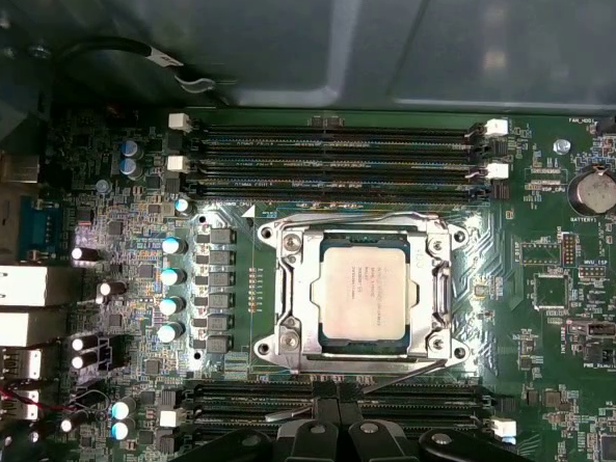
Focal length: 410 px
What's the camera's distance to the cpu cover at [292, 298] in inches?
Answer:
7.6
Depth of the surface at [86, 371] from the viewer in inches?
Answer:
7.7
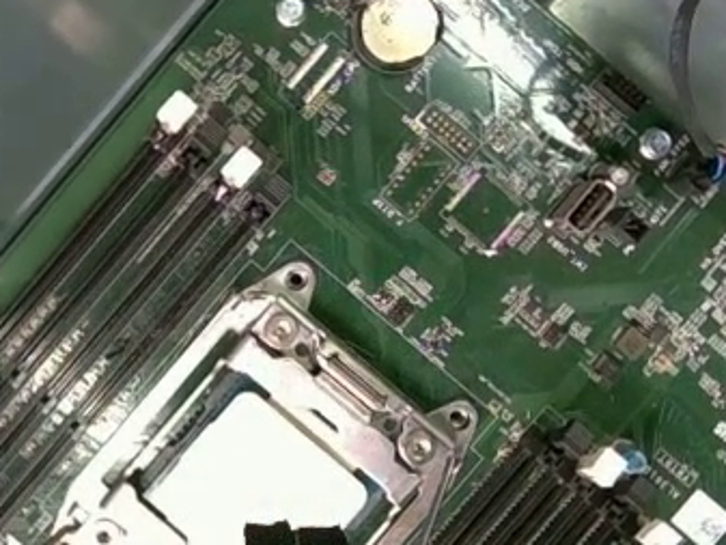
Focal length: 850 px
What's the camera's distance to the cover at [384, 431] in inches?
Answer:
8.8
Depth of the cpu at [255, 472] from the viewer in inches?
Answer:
8.5
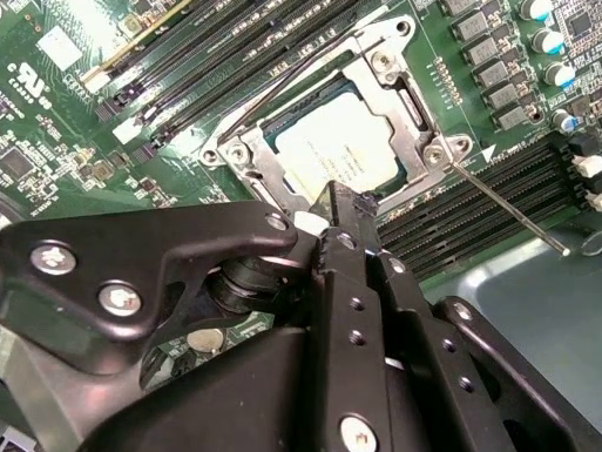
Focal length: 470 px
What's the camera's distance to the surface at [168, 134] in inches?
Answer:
7.6
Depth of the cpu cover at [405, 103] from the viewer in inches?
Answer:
7.3
